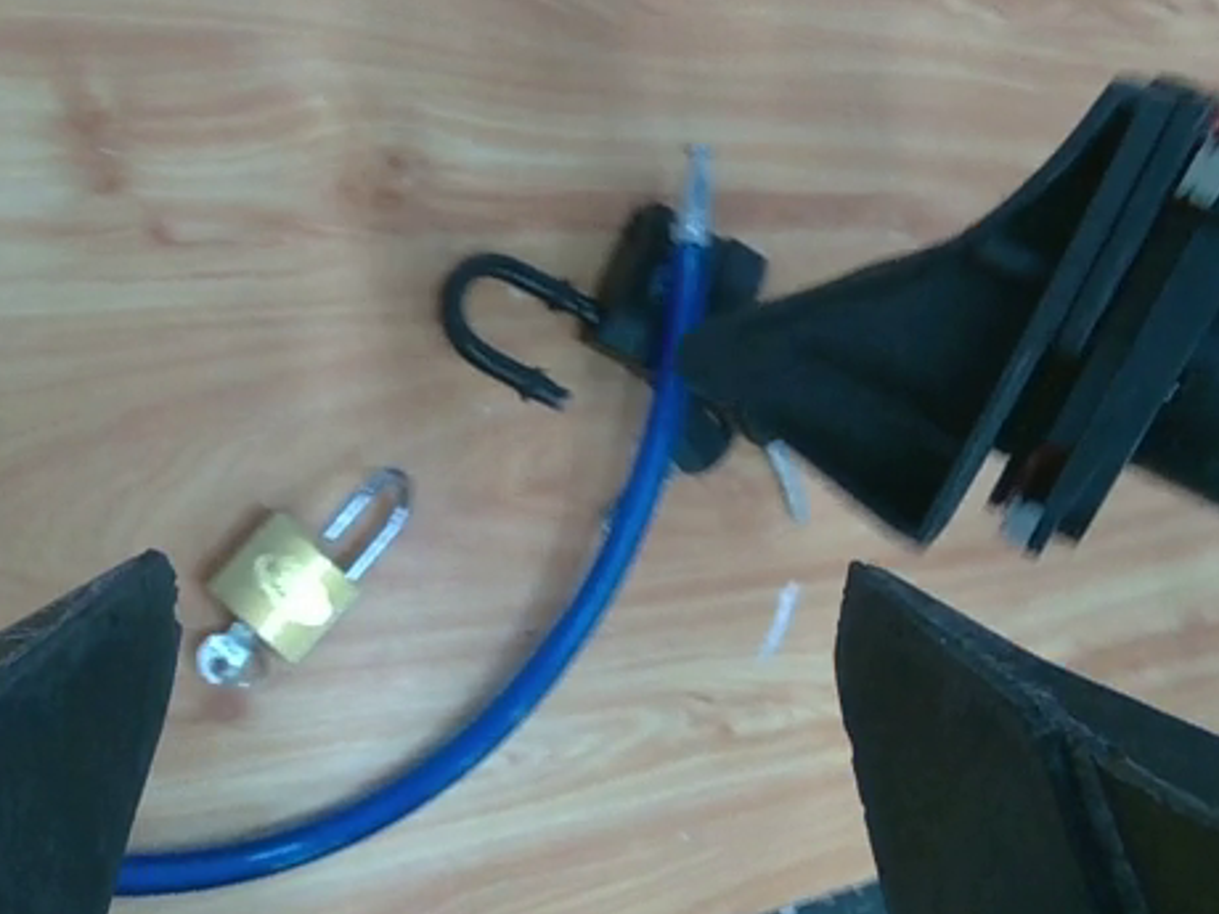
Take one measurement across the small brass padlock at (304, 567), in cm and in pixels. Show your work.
Physical span ≈ 8.5 cm
Endpoints: (205, 675), (395, 469)
Span in the image = sqrt((395 - 205)^2 + (675 - 469)^2) = 280 px
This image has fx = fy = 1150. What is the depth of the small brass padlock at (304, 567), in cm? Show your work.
Depth = focal length * physical span / span in the image = 1150 * 8.5 / 280 = 34.9 cm
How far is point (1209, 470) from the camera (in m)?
0.231
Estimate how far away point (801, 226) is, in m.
0.438
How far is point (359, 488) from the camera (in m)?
0.361
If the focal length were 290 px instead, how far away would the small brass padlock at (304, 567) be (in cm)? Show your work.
Depth = focal length * physical span / span in the image = 290 * 8.5 / 280 = 8.8 cm
